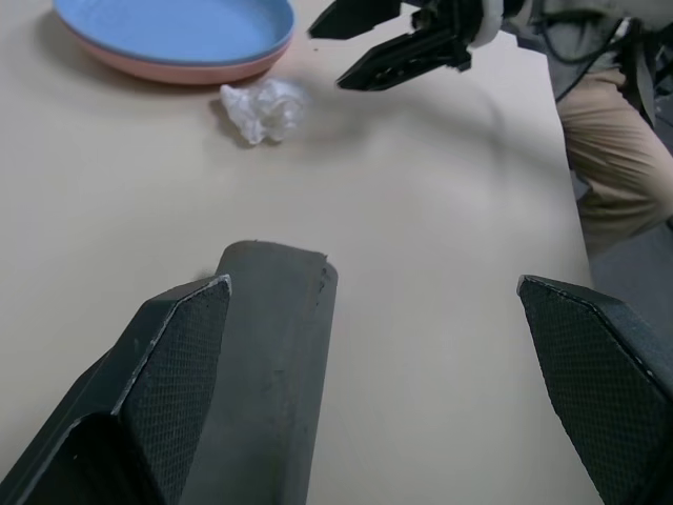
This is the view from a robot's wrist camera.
Do you think the spot at pixel [579, 404] or the spot at pixel [258, 279] is closer to the camera? Answer in a sentence.
Answer: In the comparison between the spot at pixel [579, 404] and the spot at pixel [258, 279], the closer to the camera is the spot at pixel [579, 404].
Looking at this photo, what's the depth of the spot at pixel [280, 439]? Answer in a sentence.
Answer: Relative to the camera, the spot at pixel [280, 439] sits at a depth of 152 mm.
camera-to-spot at pixel [354, 125] minus camera-to-spot at pixel [297, 275]? Answer in a sentence.
Answer: The extra depth of the spot at pixel [354, 125] over the spot at pixel [297, 275] is 138 mm.
